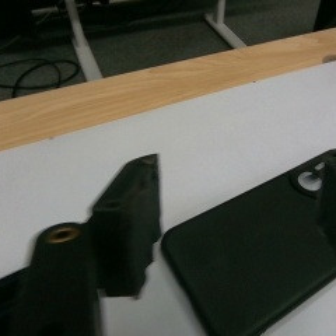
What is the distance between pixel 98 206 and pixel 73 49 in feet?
5.477

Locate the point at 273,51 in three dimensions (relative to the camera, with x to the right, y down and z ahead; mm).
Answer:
(140, -155, 385)

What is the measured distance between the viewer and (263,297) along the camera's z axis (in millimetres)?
159

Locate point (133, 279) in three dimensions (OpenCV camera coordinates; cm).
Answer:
(-0.8, 2.9, 8.0)

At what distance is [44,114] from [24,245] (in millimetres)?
151

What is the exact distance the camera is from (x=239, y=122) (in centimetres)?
26.6

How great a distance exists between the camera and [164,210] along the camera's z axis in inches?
8.24

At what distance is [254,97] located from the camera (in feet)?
0.947

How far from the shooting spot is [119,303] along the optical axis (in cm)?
17.2

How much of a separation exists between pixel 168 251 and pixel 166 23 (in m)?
1.802

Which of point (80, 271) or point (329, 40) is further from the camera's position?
point (329, 40)

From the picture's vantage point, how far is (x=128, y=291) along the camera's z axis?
0.265 ft

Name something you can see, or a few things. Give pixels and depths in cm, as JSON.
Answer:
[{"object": "black case", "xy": [252, 258], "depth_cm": 17.3}]

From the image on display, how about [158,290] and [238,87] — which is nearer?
[158,290]

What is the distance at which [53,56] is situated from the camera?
5.014ft

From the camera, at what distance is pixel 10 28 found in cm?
147.1

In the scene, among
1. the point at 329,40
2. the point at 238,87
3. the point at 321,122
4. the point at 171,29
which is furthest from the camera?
the point at 171,29

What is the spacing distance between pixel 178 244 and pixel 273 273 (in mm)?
58
